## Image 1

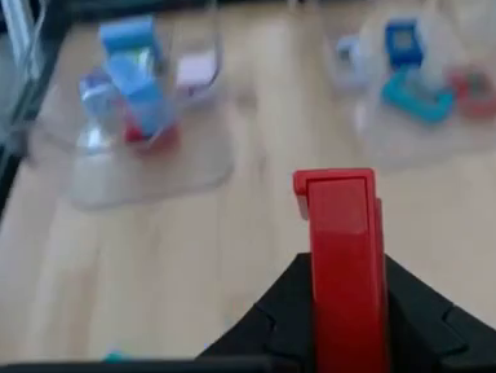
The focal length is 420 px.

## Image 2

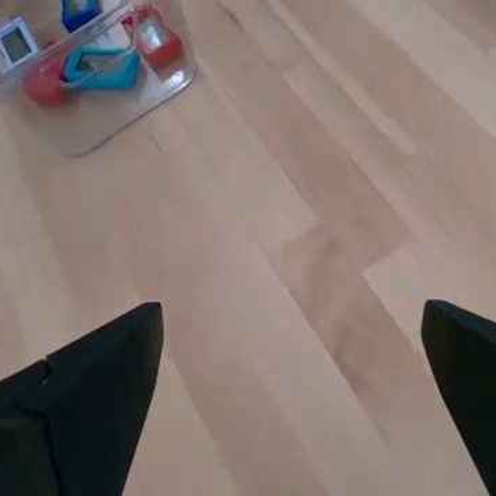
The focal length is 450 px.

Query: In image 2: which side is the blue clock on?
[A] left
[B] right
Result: [A]
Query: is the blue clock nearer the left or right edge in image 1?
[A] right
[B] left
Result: [A]
